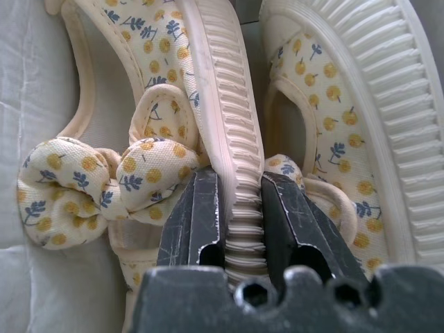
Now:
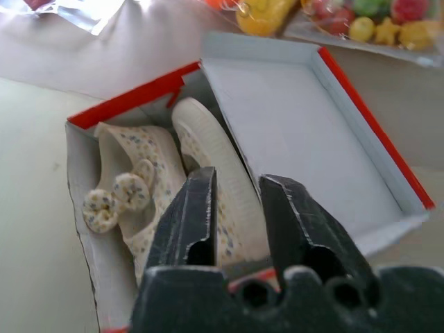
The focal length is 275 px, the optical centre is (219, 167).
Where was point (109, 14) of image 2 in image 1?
out of view
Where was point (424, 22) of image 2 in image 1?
out of view
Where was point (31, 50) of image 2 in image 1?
out of view
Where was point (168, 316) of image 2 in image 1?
on the gripper
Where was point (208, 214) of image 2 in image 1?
on the gripper
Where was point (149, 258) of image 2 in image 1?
on the gripper
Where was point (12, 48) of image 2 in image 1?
out of view
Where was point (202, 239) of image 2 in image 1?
on the gripper
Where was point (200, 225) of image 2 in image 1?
on the gripper
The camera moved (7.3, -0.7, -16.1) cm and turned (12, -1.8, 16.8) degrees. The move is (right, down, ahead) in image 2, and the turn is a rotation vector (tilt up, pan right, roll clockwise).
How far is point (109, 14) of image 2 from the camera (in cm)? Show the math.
Match in image 1: out of view, so can't triangulate
Depth by eye ≈ 40.2 cm
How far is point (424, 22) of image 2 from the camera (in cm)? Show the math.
Match in image 1: out of view, so can't triangulate
Depth by eye ≈ 28.8 cm
